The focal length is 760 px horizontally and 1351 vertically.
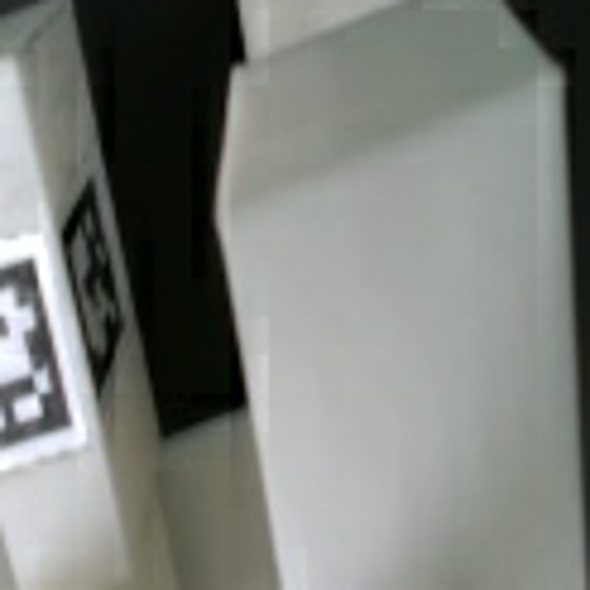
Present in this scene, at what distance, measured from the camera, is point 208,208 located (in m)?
0.180

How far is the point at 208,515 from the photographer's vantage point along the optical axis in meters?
0.185

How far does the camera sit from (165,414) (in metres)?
0.185

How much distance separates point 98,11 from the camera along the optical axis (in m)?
0.175

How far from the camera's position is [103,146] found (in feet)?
0.585

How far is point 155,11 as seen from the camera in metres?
0.175

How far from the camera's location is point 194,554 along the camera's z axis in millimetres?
185
